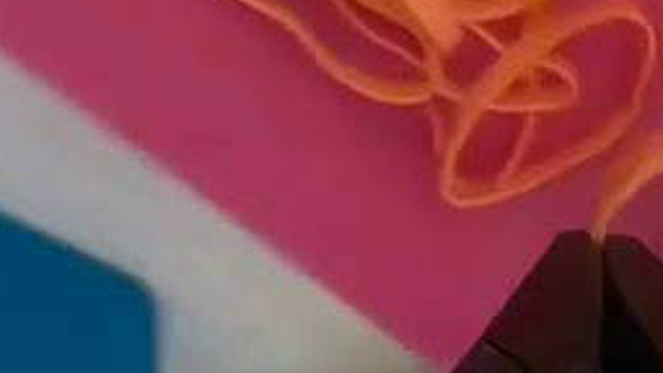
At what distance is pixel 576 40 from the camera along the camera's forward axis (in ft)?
0.663

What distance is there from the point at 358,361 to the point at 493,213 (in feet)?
0.303

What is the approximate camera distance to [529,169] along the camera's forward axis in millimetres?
226

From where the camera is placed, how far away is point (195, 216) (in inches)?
9.85

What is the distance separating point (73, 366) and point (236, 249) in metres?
0.052

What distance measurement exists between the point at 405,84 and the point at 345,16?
0.022m

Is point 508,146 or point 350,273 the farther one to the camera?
point 508,146

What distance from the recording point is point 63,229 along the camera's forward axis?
0.253 metres

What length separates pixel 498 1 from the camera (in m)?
0.183

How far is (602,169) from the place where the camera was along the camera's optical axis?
226 millimetres

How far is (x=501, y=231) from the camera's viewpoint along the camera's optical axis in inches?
8.84

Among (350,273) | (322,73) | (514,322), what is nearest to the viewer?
(514,322)

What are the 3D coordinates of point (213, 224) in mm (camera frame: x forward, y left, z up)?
(252, 31, -10)

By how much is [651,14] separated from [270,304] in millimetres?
147

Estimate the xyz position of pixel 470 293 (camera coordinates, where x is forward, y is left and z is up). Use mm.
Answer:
(205, -34, -26)

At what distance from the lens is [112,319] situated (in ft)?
0.826

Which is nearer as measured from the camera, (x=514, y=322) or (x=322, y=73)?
(x=514, y=322)

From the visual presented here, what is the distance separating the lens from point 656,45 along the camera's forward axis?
20.2 cm

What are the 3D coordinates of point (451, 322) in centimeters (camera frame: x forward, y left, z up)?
(19.3, -2.8, -3.1)

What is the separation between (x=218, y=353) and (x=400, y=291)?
118mm

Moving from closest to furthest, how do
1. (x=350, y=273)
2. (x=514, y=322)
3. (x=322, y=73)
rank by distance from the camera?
(x=514, y=322) → (x=350, y=273) → (x=322, y=73)

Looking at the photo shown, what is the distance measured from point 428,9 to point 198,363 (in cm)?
16.4
